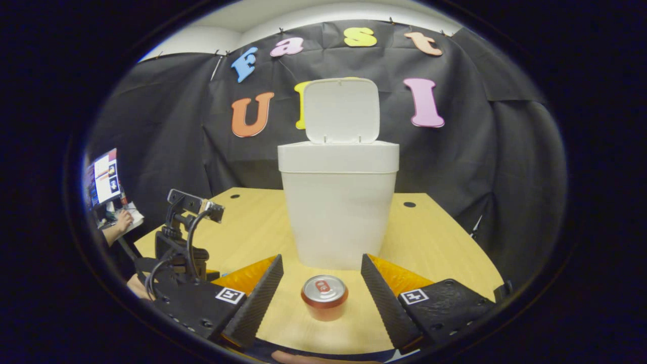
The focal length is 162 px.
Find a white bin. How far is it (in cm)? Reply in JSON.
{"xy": [339, 207], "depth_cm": 25.7}
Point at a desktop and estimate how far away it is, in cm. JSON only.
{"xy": [435, 242], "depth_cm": 35.9}
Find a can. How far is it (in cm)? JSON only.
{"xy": [324, 297], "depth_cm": 15.5}
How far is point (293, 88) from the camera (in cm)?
69.0
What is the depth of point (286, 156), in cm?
24.1
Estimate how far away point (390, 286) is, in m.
0.085
